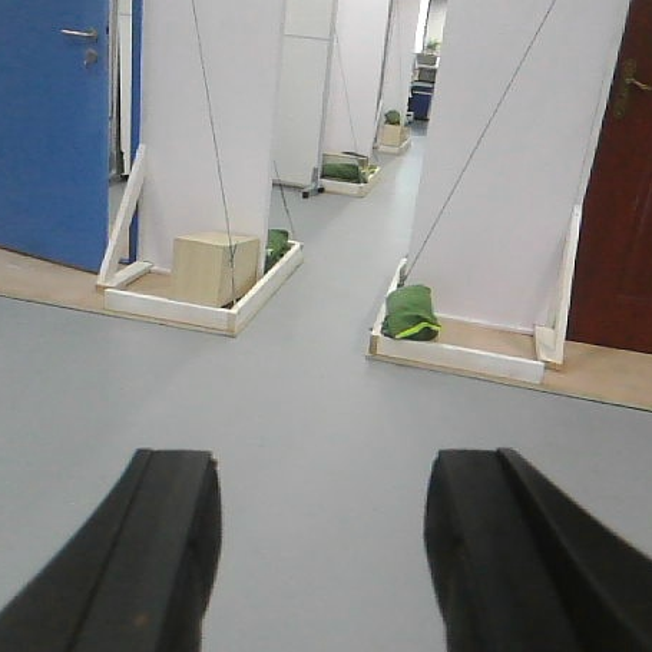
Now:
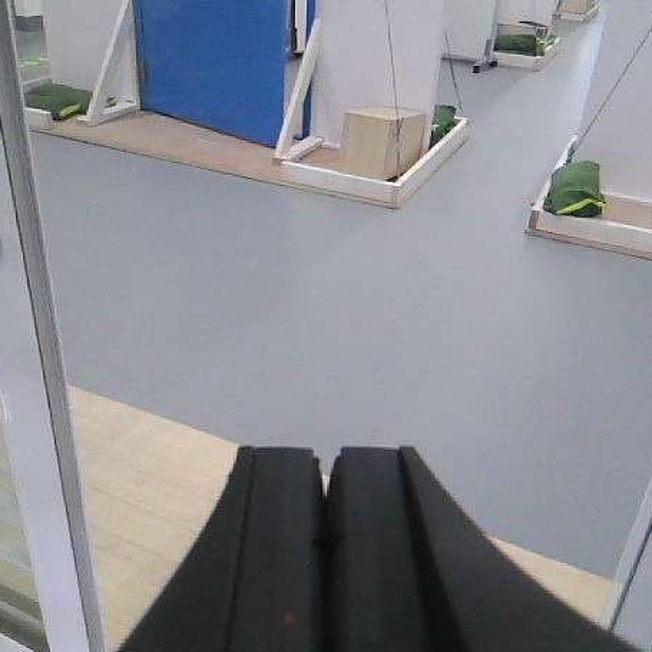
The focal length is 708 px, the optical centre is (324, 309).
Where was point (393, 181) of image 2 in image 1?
[228, 307]
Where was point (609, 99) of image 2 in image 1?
[434, 226]
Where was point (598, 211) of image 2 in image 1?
[434, 334]
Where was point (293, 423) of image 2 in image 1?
hidden
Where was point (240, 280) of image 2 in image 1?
[51, 430]
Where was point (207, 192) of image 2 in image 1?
[15, 326]
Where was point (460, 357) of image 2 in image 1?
[310, 506]
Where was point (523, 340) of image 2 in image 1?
[375, 479]
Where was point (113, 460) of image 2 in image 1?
out of view
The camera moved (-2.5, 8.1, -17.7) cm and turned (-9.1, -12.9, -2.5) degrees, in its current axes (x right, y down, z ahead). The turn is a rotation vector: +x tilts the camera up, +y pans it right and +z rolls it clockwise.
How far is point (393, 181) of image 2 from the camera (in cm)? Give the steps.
In image 1: (228, 307)
Lens distortion: small
Without the rotation = (228, 307) rotated by (9.1, 12.9, 2.5) degrees = (391, 193)
Parallax in y = 193 - 181 = 12 px
Pixels from centre = 193 - 309 = -116 px
Depth = (focal length * move down - pixels from centre * move ahead) / parallax = (708 * 8.1 - (-116) * (-17.7)) / 12 = (5734.8 - 2053.2) / 12 = 3681.6 / 12 = 306.8 cm
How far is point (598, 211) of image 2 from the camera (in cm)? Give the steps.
In image 1: (434, 334)
Lens distortion: small
Without the rotation = (434, 334) rotated by (9.1, 12.9, 2.5) degrees = (609, 227)
Parallax in y = 227 - 211 = 16 px
Pixels from centre = 227 - 309 = -82 px
Depth = (focal length * move down - pixels from centre * move ahead) / parallax = (708 * 8.1 - (-82) * (-17.7)) / 16 = (5734.8 - 1451.4) / 16 = 4283.4 / 16 = 267.7 cm
